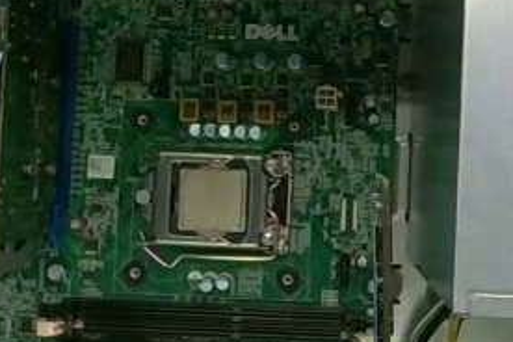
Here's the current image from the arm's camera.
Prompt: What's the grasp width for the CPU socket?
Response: 1.7 inches.

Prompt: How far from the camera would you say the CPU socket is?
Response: 14.0 inches.

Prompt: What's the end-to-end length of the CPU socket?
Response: 2.5 inches.

